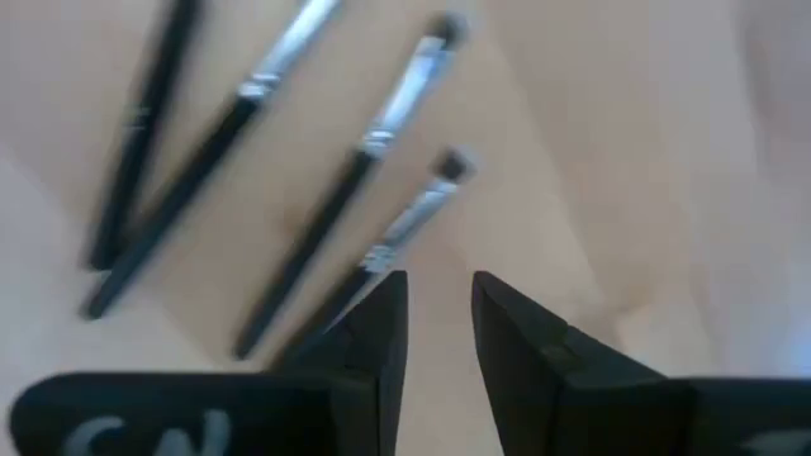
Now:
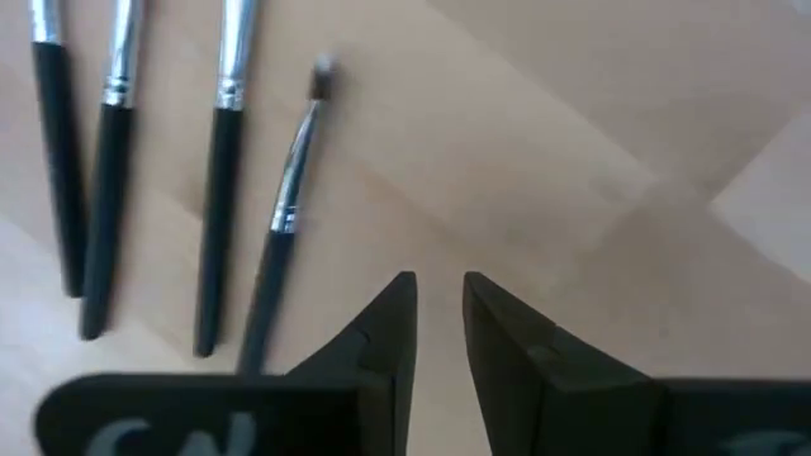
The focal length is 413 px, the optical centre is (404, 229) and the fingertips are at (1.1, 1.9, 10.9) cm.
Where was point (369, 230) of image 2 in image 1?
[439, 289]
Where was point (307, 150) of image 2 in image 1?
[431, 214]
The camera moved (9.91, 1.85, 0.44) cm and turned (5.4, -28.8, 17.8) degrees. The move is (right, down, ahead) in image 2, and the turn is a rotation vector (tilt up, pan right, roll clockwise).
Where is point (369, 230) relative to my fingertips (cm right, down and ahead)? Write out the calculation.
Match in image 1: (439, 289)
Lens distortion: small
With the camera's turn undone = (439, 289) rotated by (-5.4, 28.8, -17.8) degrees = (708, 292)
Shift in x = 708 - 369 = 339 px
Pixels from centre = 708 - 404 = 304 px
Depth = (focal length * move right - pixels from centre * move ahead) / shift = (413 * 9.91 - 304 * 0.44) / 339 = (4092.83 - 133.76) / 339 = 3959.07 / 339 = 11.7 cm
Right of the camera = (x - centre x) * depth / focal length = (369 - 404) * 11.7 / 413 = -1.0 cm
Down from the camera = (y - centre y) * depth / focal length = (230 - 229) * 11.7 / 413 = 0.0 cm
Offset = (right, down, depth) - fingertips = (-1.0, 0.0, 11.7) - (1.1, 1.9, 10.9) = (-2.1, -1.9, 0.8) cm
Between the fingers? maybe
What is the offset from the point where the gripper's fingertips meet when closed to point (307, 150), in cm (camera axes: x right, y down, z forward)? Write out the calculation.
Match in image 1: (431, 214)
Lens distortion: small
With the camera's turn undone = (431, 214) rotated by (-5.4, 28.8, -17.8) degrees = (663, 209)
Shift in x = 663 - 307 = 356 px
Pixels from centre = 663 - 404 = 259 px
Depth = (focal length * move right - pixels from centre * move ahead) / shift = (413 * 9.91 - 259 * 0.44) / 356 = (4092.83 - 113.96) / 356 = 3978.87 / 356 = 11.2 cm
Right of the camera = (x - centre x) * depth / focal length = (307 - 404) * 11.2 / 413 = -2.6 cm
Down from the camera = (y - centre y) * depth / focal length = (150 - 229) * 11.2 / 413 = -2.1 cm
Offset = (right, down, depth) - fingertips = (-2.6, -2.1, 11.2) - (1.1, 1.9, 10.9) = (-3.7, -4.0, 0.3) cm
Between the fingers? no
